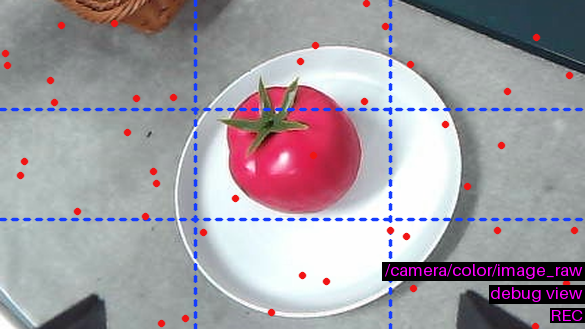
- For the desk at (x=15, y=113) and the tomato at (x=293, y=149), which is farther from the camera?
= desk
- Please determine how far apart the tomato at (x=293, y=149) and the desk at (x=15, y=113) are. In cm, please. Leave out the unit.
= 28.8
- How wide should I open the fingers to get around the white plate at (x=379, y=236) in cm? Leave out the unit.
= 18.6
